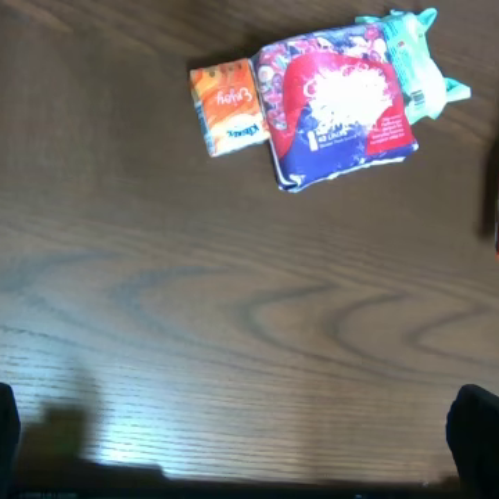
<question>I'm teleoperating. How do I nudge the gripper in its own frame to get to the orange packet at pixel (223, 85) in cm?</question>
<answer>left: 0.7 centimetres, up: 3.0 centimetres, forward: 33.8 centimetres</answer>
